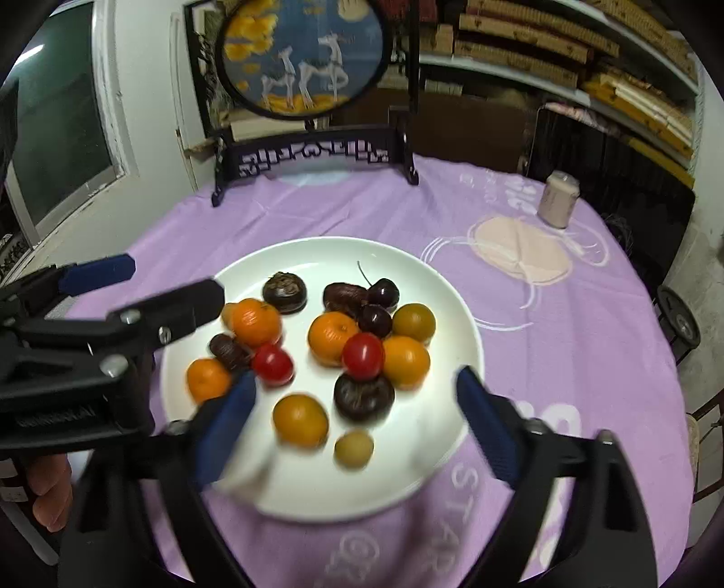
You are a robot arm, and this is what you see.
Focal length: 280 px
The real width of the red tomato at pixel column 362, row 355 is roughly 2.8 cm.
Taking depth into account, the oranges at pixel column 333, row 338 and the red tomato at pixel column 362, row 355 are 3.1 cm apart.
